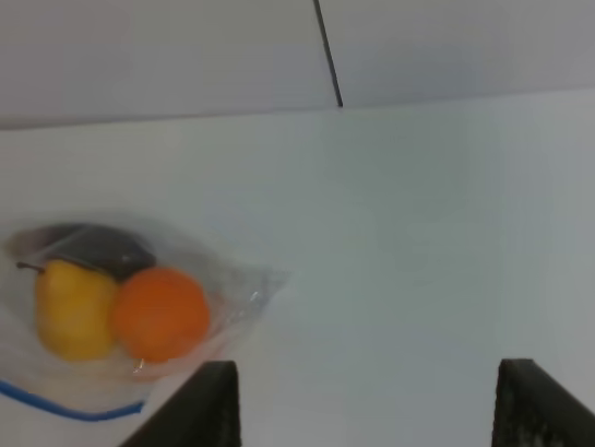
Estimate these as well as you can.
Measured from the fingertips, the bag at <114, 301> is 0.44 m away.
